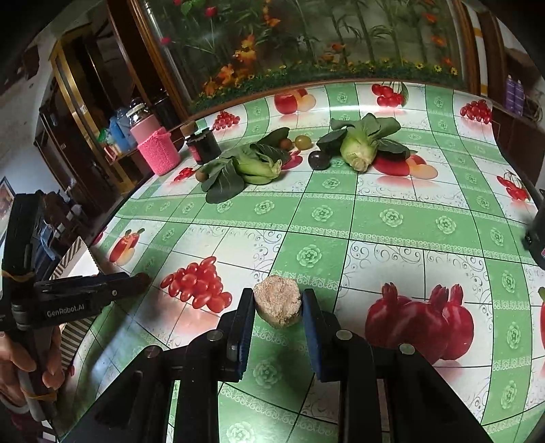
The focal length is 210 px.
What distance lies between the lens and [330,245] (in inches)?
7.00

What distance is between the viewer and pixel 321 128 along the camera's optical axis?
0.348 m

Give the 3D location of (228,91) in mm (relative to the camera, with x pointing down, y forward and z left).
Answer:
(-907, 1009, 279)

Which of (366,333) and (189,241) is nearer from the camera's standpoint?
(366,333)

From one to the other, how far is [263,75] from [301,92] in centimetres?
86.9

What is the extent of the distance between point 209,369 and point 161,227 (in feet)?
0.900

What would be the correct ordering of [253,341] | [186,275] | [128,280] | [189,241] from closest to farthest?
[253,341]
[128,280]
[186,275]
[189,241]

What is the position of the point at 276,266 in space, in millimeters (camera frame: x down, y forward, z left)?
(21, 178, -2)

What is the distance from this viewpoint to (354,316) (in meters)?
0.133

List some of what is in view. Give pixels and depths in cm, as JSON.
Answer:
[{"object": "worktop", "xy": [391, 217], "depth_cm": 17.7}]

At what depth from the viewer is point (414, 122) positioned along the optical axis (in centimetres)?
27.4

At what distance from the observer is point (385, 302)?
131 mm

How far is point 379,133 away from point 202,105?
1.323 metres

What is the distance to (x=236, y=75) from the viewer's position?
91.4 centimetres

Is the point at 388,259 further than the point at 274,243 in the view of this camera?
No

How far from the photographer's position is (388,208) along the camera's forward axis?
18.5 cm

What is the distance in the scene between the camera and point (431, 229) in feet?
0.508

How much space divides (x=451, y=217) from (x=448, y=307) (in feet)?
0.323
